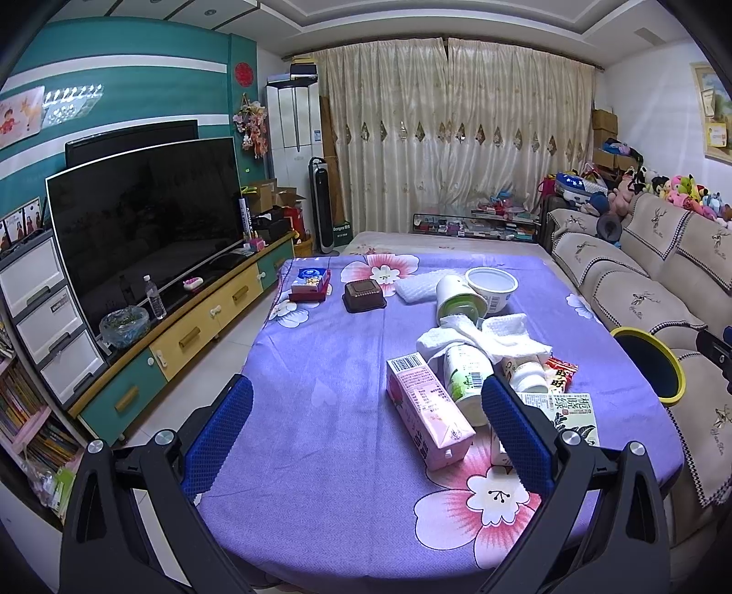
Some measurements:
Is the surface at (x=407, y=141) further away from the camera than the surface at (x=148, y=409)? True or false?
True
How far is the surface at (x=299, y=375) from where the picture was taken in m? No need to be exact.
Somewhere near 0.3 m.
The surface at (x=352, y=136) is how far from the camera in m? No need to be exact.
The camera is 2.6 m from the surface at (x=352, y=136).
farther from camera: the surface at (x=218, y=315) than the surface at (x=183, y=351)? True or false?
True
Guess how far the surface at (x=337, y=66) is from the lens. Use m. No need to be exact.
It's roughly 2.2 m from the lens.
Give the 3D distance separating the surface at (x=407, y=141) and the surface at (x=218, y=315). Use m. No need to be exact.
About 2.4 m.
